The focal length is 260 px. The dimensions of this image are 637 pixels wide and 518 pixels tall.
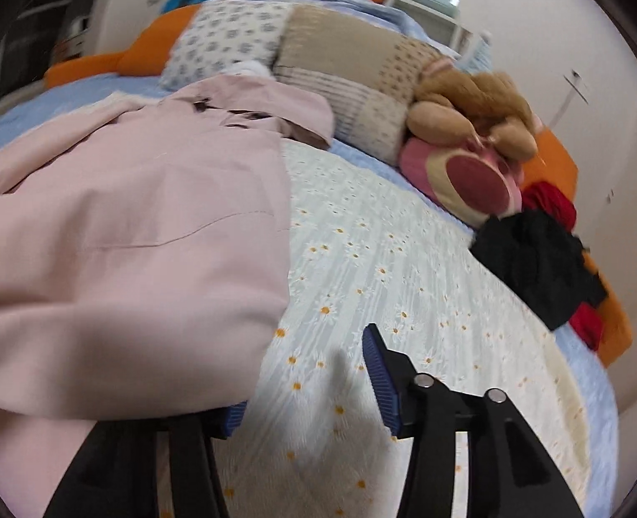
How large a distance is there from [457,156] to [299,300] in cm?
49.5

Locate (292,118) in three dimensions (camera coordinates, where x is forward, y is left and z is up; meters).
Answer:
(0.420, 0.046, 0.257)

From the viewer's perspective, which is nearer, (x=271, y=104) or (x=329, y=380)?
(x=329, y=380)

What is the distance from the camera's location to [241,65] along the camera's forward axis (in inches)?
19.69

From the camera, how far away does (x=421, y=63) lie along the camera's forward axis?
1.467 feet

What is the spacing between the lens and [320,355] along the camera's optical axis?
0.441 feet

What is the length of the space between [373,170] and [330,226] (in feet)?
1.060

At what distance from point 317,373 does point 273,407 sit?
3.1 cm

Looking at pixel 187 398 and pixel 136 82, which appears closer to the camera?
pixel 187 398

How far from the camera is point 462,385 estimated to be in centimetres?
14.3

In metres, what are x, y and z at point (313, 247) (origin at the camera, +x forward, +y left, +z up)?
(0.207, 0.004, 0.010)

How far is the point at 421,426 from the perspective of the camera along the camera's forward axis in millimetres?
59

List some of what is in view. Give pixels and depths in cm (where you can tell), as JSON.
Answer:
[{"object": "black clothes", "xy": [535, 259]}, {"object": "pink coat", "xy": [138, 221]}, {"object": "bed", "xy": [397, 280], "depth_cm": 21.2}]

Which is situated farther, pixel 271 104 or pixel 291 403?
pixel 271 104

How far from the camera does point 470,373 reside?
15.4cm

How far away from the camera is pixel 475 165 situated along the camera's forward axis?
0.451 m

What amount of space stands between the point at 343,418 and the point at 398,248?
7.25 inches

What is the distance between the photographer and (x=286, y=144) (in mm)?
404
